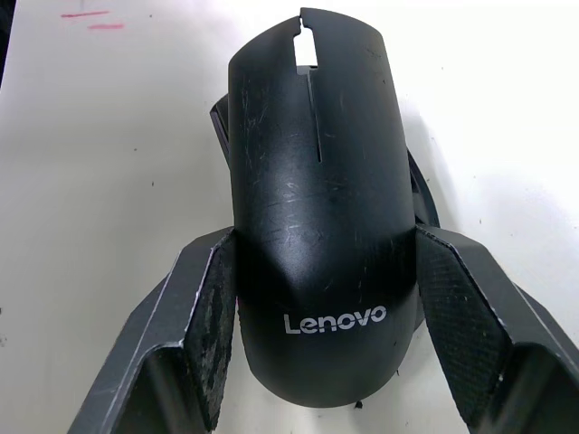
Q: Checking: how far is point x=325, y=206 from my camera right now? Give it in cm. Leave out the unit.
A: 8.5
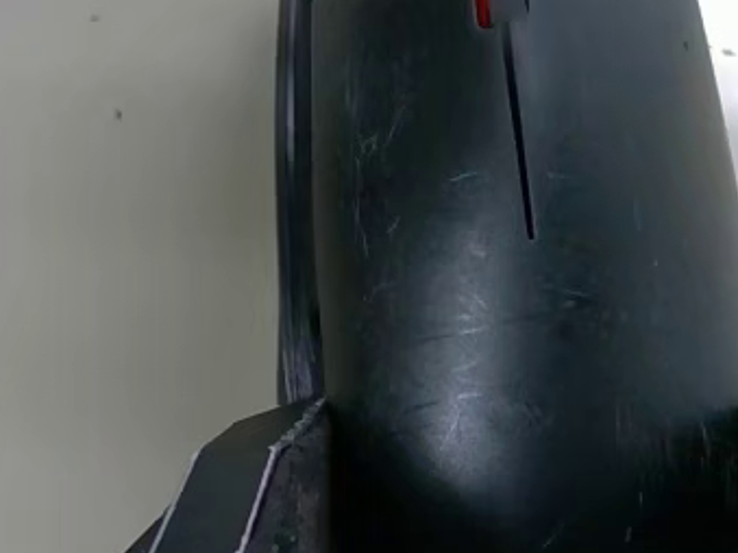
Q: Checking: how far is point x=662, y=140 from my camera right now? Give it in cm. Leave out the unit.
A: 9.6
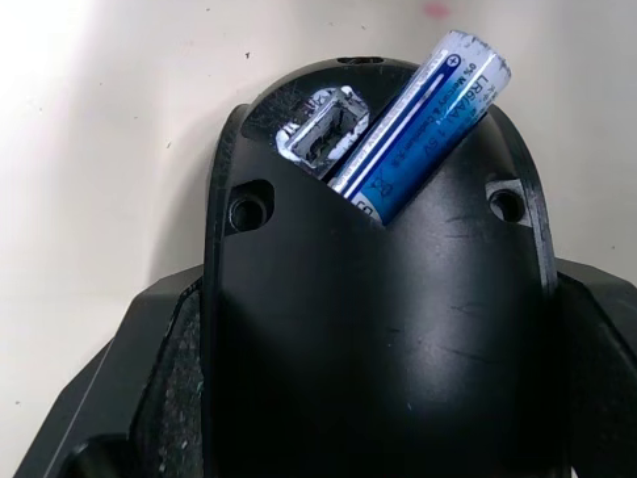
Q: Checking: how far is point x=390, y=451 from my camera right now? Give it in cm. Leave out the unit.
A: 7.6
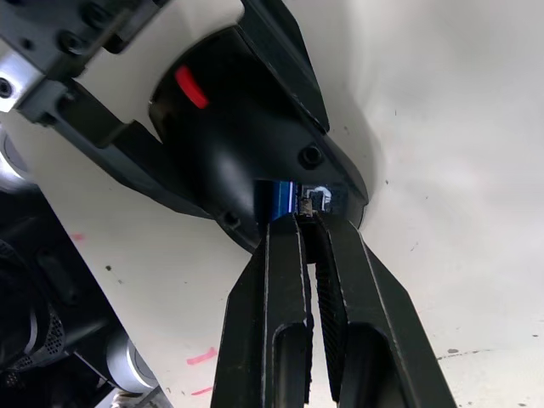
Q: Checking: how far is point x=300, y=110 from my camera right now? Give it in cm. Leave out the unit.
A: 11.9
